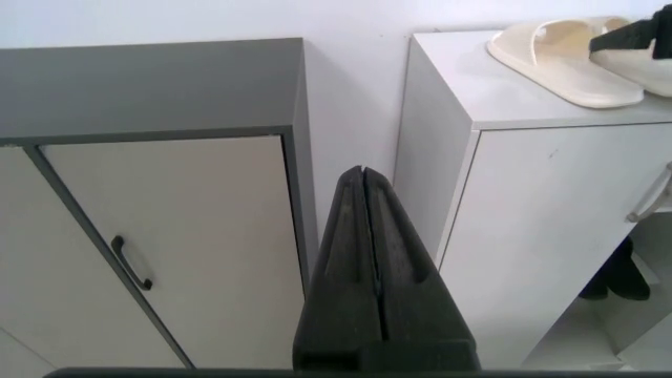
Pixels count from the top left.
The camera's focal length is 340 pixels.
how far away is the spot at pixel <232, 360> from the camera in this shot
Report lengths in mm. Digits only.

648

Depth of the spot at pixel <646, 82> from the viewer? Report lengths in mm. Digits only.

362

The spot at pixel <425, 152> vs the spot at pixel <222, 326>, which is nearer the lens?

spot at pixel <425, 152>

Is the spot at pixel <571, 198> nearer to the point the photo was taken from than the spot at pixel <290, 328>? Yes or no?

yes

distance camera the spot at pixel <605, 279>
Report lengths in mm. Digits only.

636

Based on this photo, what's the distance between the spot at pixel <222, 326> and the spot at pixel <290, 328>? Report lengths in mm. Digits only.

113

